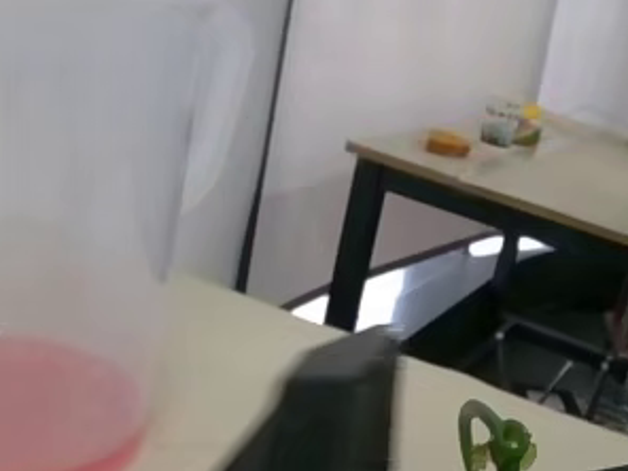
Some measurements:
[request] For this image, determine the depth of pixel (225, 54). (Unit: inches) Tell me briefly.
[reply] Maybe 19 in.
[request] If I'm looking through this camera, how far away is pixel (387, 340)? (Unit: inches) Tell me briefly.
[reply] Estimated at 4 in.
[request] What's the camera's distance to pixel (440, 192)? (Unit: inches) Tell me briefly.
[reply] Somewhere near 51 in.
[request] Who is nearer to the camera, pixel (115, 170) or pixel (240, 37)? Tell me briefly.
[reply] Pixel (115, 170) is nearer the lens.
